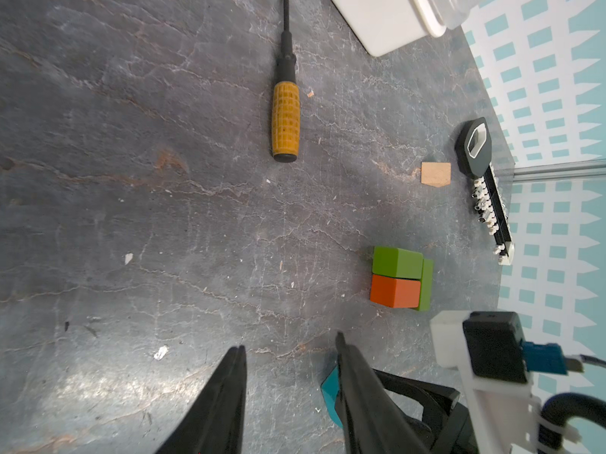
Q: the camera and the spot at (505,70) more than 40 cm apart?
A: yes
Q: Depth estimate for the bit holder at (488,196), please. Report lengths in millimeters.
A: Depth: 502 mm.
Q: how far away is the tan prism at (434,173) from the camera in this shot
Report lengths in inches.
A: Roughly 14.7 in from the viewpoint.
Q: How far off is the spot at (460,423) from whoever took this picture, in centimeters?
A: It's roughly 20.6 cm from the lens.
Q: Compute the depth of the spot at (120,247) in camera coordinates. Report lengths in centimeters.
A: 13.9 cm from the camera.
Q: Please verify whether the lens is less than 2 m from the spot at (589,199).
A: yes
